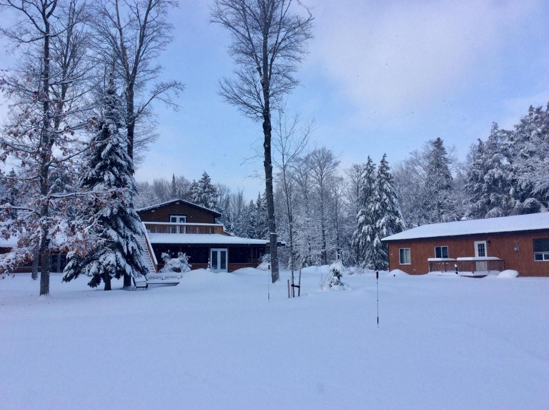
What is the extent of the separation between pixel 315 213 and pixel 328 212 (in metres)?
2.92

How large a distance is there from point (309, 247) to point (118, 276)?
21.2m

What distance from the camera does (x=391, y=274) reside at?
23.0 m

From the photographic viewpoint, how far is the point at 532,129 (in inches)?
1292

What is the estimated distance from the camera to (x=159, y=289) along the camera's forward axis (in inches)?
600

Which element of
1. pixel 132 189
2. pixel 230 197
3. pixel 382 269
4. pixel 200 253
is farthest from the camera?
pixel 230 197

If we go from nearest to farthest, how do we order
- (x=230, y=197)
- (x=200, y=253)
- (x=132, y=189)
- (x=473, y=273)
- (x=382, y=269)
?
(x=132, y=189), (x=473, y=273), (x=200, y=253), (x=382, y=269), (x=230, y=197)

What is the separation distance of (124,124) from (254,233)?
1326 inches

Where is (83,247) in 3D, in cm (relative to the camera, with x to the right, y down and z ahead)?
(-610, 136, 1120)

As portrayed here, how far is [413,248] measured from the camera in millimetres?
25875

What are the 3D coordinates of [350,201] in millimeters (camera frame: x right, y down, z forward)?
(9201, -471, 42688)

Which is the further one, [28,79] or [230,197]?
[230,197]

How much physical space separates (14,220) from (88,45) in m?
10.2

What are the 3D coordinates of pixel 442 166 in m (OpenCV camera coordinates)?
(18.80, -4.27, 39.34)

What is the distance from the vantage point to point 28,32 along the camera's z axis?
1291cm

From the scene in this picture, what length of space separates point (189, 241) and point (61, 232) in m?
14.2

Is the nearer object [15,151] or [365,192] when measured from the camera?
[15,151]

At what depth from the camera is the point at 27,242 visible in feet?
37.0

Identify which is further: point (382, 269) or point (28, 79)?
point (382, 269)

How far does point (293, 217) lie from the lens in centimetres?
3284

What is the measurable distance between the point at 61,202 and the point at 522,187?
98.4 ft

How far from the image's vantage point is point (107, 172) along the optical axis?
50.5 ft

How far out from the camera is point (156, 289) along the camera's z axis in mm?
15648
